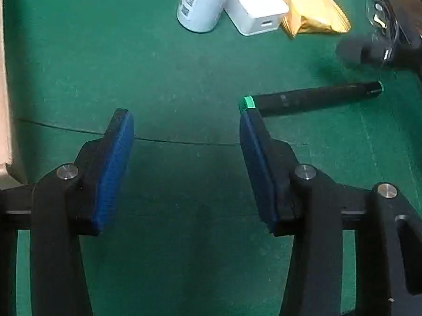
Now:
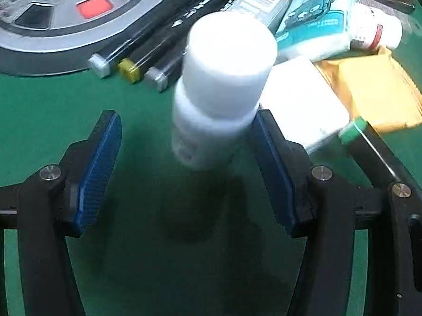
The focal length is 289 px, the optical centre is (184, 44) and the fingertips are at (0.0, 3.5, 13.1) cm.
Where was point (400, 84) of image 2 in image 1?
[328, 6]
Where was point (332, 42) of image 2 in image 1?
out of view
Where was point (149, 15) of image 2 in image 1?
out of view
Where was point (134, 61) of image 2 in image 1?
out of view
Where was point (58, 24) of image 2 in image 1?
out of view
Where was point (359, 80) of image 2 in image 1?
out of view
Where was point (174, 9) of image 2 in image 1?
out of view
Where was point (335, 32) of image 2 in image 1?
out of view
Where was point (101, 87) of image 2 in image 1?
out of view
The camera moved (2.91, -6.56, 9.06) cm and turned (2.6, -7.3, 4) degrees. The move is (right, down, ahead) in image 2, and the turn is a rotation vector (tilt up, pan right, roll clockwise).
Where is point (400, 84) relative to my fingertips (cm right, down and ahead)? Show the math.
Match in image 1: (328, 6)
Lens distortion: too large to triangulate
Estimated depth ≈ 15.3 cm
Right of the camera ≈ 14.4 cm
Down from the camera ≈ 2.7 cm
From the fingertips = (right, down, depth) − fingertips = (14.4, 2.7, 15.3) − (0.0, 3.5, 13.1) = (14.4, -0.8, 2.2) cm
Between the fingers? no
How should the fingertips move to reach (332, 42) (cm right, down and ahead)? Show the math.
Match in image 1: out of view, so can't triangulate
Estimated depth ≈ 15.1 cm
Right of the camera ≈ 8.5 cm
Down from the camera ≈ -0.2 cm
From the fingertips = (right, down, depth) − fingertips = (8.5, -0.2, 15.1) − (0.0, 3.5, 13.1) = (8.5, -3.7, 2.0) cm
Between the fingers? no
